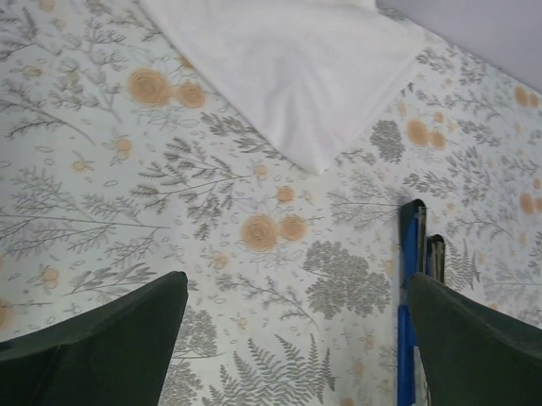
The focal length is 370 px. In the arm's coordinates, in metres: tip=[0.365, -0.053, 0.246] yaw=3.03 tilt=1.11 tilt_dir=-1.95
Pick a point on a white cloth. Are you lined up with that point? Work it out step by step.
White cloth: pixel (312, 70)
Spot straight below the gripper: (183, 286)
Gap right in the image ≈ 0.130 m
Gap up in the image ≈ 0.257 m
Image right, in the arm's axes = (cos(yaw), sin(yaw)) = (cos(3.03), sin(3.03)) = (-0.994, 0.111)
Image up, in the arm's axes = (-sin(yaw), cos(yaw)) = (-0.111, -0.994)
Move = gap right * image right + gap up * image up = 0.130 * (-0.994, 0.111) + 0.257 * (-0.111, -0.994) = (-0.158, -0.241) m
Target = tip + move = (0.365, -0.053) + (-0.158, -0.241) = (0.207, -0.294) m
Length of the move = sqrt((-0.158)^2 + (-0.241)^2) = 0.288 m
Lined up (within 0.02 m)? 0.288 >= 0.02, so no
